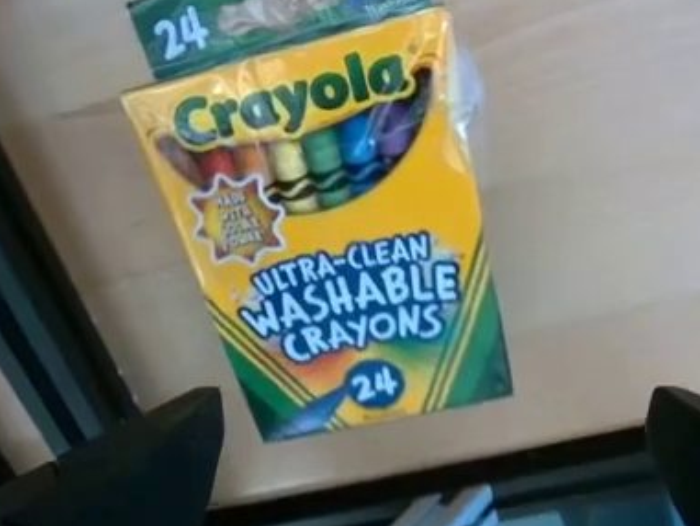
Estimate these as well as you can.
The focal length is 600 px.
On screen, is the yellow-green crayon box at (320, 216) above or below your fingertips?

above

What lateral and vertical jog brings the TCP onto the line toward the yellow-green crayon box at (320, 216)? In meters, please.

left 0.022 meters, then up 0.030 meters

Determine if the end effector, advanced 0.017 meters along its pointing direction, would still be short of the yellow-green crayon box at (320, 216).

yes

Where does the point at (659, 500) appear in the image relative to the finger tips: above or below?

below

